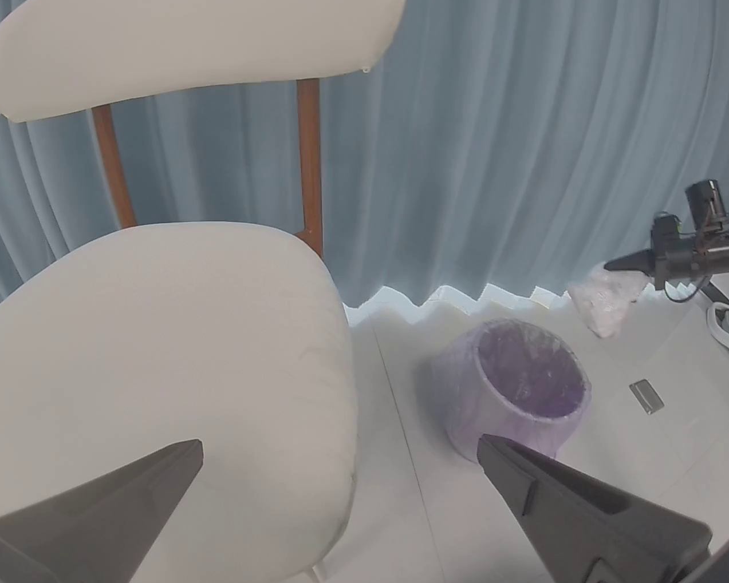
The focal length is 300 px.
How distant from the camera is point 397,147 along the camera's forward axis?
2.097ft

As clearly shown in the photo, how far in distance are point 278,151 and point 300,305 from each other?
485 mm

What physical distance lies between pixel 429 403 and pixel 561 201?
685 millimetres

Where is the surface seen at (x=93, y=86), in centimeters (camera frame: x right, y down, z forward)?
(-32.5, -25.8, 22.8)

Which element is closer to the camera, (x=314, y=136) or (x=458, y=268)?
(x=314, y=136)

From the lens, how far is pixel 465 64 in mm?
512

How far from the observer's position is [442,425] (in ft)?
2.04

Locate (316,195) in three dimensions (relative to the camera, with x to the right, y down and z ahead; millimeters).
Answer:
(-66, -136, 404)

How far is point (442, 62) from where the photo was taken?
536mm

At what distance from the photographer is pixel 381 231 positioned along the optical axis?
75.1 cm

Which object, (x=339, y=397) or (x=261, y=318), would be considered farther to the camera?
(x=261, y=318)

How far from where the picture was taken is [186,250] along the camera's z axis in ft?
0.97

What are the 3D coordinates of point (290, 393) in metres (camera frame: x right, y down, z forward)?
(-0.046, 0.065, 0.176)

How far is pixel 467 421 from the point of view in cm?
48.6

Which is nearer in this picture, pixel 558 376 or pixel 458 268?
pixel 558 376

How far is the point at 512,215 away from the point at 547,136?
0.26 m

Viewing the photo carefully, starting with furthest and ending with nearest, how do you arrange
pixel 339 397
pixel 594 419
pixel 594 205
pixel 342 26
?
pixel 594 205 → pixel 594 419 → pixel 342 26 → pixel 339 397

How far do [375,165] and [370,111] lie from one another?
111 mm

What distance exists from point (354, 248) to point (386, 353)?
28.8cm

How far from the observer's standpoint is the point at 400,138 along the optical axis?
0.63 metres

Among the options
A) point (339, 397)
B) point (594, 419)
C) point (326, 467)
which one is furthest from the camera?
point (594, 419)

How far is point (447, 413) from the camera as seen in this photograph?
558 mm

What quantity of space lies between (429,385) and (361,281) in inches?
12.57
